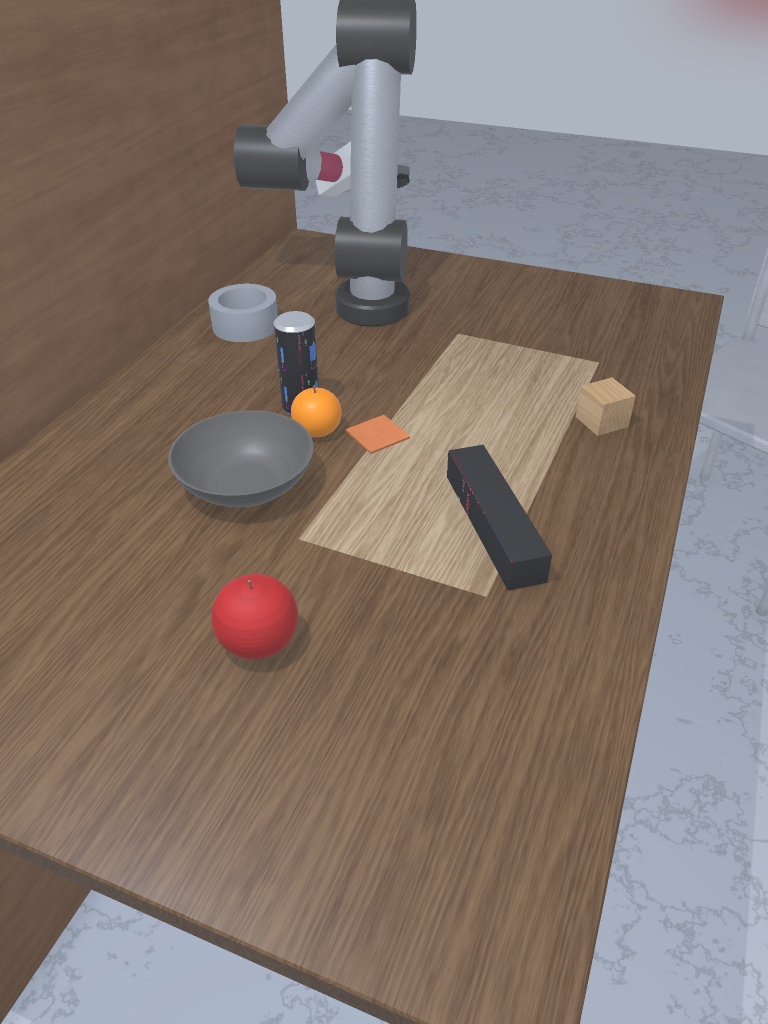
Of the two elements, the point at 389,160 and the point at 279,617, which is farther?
the point at 389,160

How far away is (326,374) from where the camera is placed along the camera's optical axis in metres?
1.21

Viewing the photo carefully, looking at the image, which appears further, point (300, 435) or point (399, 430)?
point (399, 430)

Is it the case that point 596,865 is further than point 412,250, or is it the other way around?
point 412,250

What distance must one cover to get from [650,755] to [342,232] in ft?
4.00

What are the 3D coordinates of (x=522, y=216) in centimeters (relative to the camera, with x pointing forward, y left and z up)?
(401.8, -67.6, 144.1)

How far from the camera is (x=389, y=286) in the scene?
1.31 metres

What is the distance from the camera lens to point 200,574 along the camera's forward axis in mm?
894

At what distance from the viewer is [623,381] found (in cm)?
119.1

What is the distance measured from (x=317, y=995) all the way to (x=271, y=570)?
88.9 cm

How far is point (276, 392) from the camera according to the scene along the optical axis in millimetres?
1173

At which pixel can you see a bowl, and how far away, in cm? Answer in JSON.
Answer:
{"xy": [241, 457], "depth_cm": 104.4}

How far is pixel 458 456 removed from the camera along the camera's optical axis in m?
0.98

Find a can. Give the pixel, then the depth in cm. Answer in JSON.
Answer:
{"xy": [295, 355], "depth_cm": 106.0}

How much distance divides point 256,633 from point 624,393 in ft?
1.96

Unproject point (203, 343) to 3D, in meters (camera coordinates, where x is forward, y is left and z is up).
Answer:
(1.281, 0.281, 0.262)

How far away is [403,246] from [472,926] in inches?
38.80

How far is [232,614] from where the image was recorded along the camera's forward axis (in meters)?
0.76

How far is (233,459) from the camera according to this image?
1.04m
